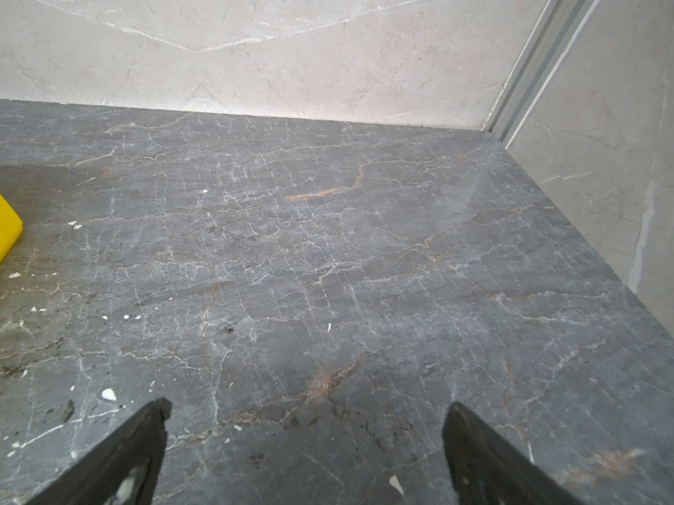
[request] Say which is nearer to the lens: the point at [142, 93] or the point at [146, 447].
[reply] the point at [146, 447]
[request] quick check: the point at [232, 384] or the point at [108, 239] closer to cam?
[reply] the point at [232, 384]
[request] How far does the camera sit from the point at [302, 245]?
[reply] 24.1 cm
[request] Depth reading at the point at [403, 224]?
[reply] 27.8 cm
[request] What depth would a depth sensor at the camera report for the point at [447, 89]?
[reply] 41.3 cm
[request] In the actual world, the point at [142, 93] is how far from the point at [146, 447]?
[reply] 43.4 cm
